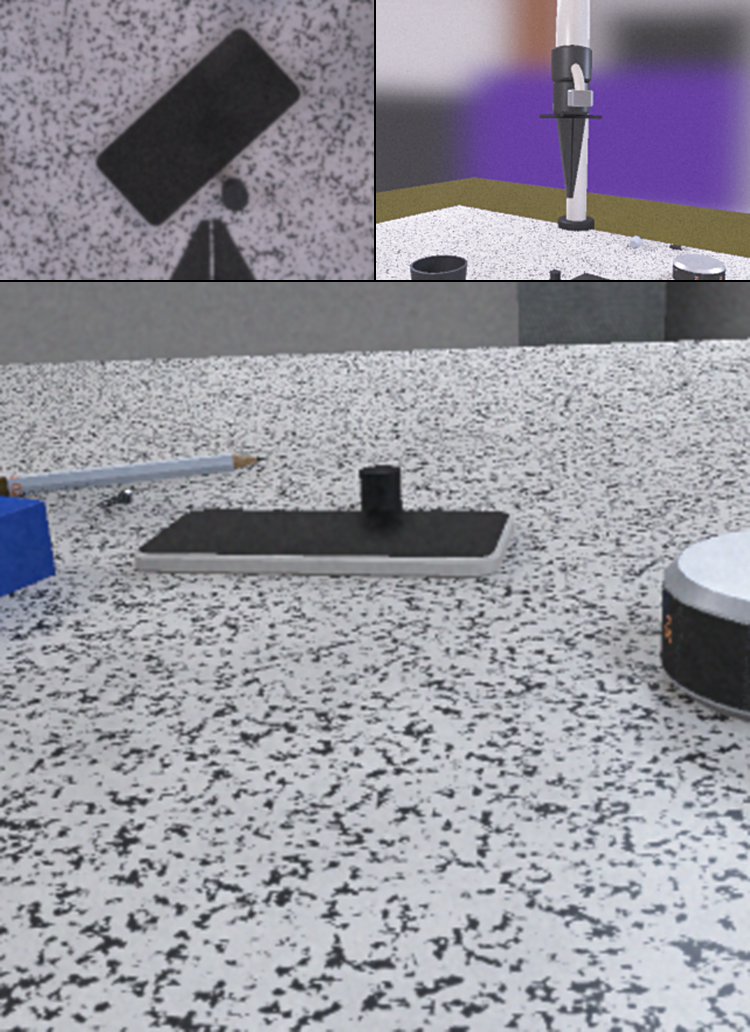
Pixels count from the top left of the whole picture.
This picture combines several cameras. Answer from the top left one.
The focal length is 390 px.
- Work out how far the cap at 234,194 is from the phone at 198,126. [m] Tell me briefly.
- About 0.054 metres, straight-line.
- For this image, determine the depth of the phone at 198,126. [m] Tell me briefly.
- Roughly 0.277 metres from the viewpoint.
- Checking: how far is the cap at 234,194 from my camera right now? [m] Tell me briefly.
- 0.268 metres from the camera.
- how far away is point 190,91 from the camera in this shot
[m] Answer in a sentence.
- I'd estimate 0.274 metres.
- Could you check if point 7,44 is closer to the camera than 0.2 metres? Write 1 for yes and 0 for no.
- 0
- does point 293,191 sit further than 0.65 metres away from the lens
Write 1 for yes and 0 for no.
- 0
- what depth is point 145,19 at
[m] Answer in a sentence.
- It's about 0.277 metres away.
